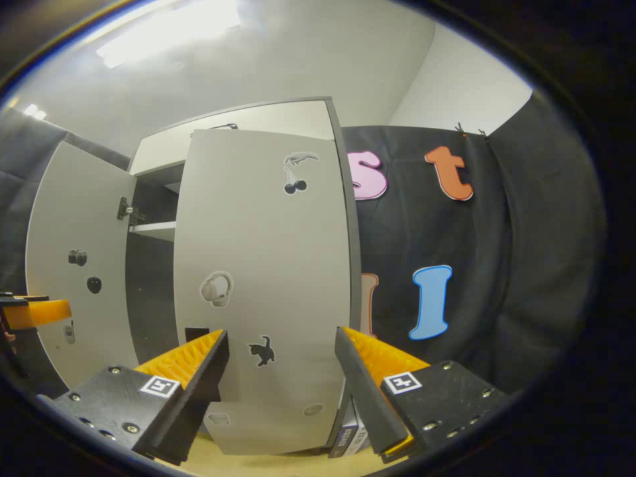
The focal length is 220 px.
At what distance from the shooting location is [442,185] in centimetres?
66.1

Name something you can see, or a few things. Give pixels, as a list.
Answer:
- small box [348,434]

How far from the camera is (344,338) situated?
5.35 inches

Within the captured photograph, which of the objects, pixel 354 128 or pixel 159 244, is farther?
pixel 354 128

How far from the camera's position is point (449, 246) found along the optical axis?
0.631m

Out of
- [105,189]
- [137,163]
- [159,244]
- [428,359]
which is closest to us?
[105,189]

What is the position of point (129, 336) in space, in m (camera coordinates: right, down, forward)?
(-0.418, 0.259, 0.292)

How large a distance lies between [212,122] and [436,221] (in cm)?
73.6

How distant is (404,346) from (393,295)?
0.212 m

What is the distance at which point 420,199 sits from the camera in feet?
2.219

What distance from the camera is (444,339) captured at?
575 millimetres

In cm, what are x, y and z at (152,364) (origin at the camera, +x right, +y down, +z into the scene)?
(-8.5, 7.9, 6.9)

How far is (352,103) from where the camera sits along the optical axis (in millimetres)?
1494

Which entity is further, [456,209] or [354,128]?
[354,128]

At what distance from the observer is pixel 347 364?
11.7 cm

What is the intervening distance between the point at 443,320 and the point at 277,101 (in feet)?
2.852

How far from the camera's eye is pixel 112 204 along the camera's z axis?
11.50 inches

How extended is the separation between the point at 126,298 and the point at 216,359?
435 millimetres
